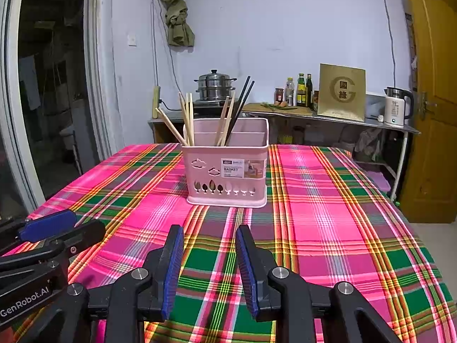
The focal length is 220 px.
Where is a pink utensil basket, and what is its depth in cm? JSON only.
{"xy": [222, 176], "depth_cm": 37.2}
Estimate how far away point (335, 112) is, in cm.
108.8
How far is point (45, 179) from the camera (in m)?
2.206
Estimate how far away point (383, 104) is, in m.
1.066
